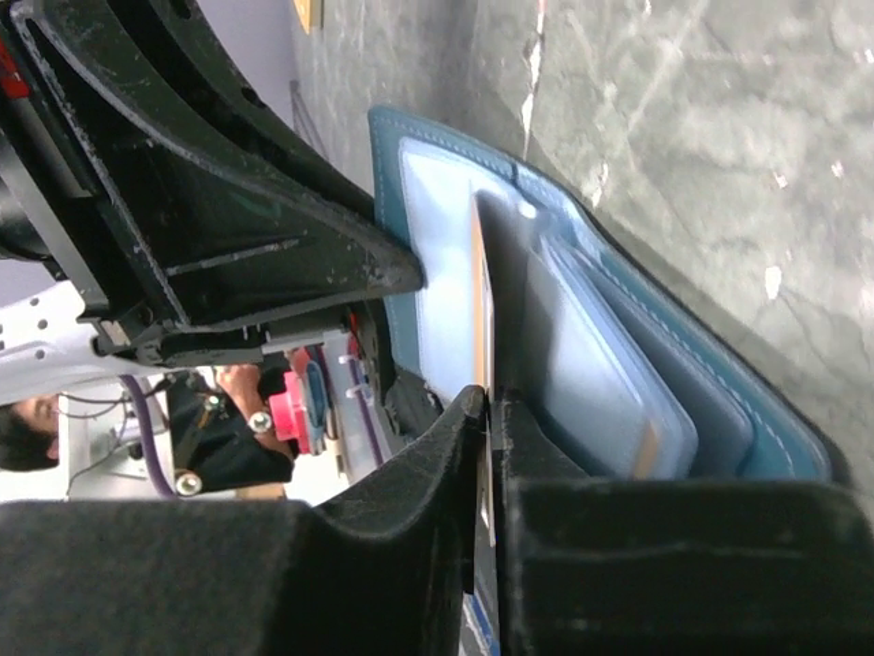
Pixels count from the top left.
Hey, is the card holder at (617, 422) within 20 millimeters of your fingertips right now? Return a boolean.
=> false
